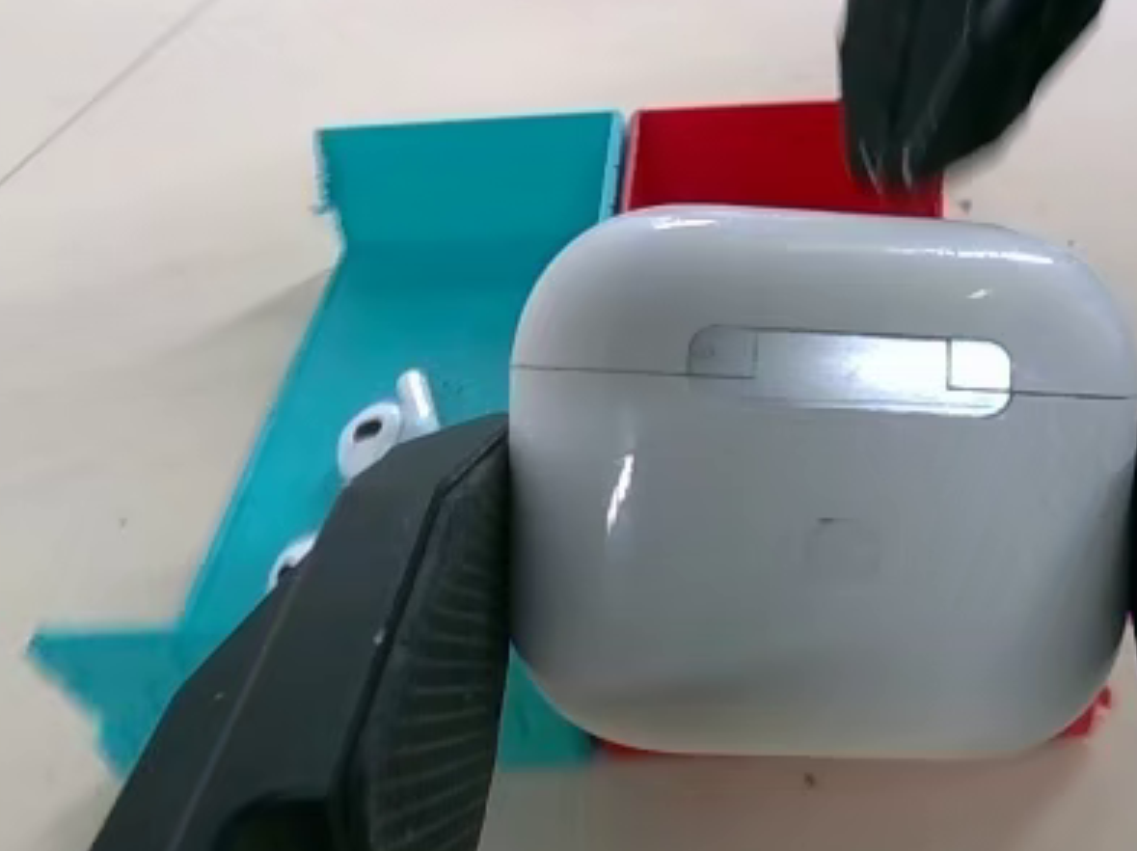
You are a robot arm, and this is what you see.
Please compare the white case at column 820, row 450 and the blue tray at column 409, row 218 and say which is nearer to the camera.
white case
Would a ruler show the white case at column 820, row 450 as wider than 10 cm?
nope
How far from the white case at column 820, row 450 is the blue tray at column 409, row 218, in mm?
224
